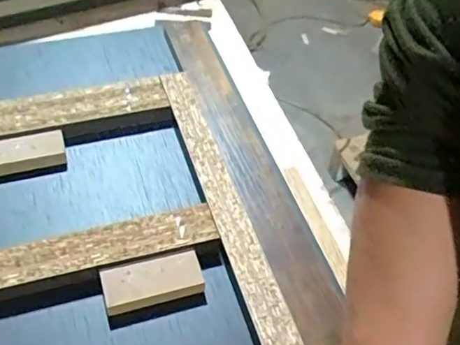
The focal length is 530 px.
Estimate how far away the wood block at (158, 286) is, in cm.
43.2
